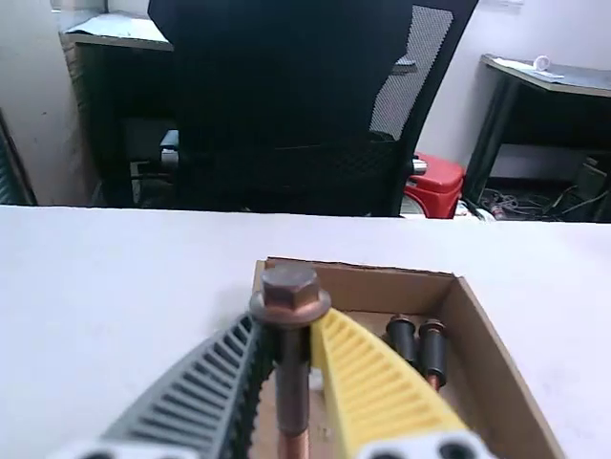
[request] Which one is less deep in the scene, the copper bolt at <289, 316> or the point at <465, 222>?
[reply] The copper bolt at <289, 316>
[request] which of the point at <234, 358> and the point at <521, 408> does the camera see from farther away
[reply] The point at <521, 408>
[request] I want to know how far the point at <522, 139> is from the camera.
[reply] 200 centimetres
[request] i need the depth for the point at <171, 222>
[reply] 46 centimetres
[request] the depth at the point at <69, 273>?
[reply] 36 centimetres
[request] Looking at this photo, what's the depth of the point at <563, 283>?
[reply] 42 centimetres
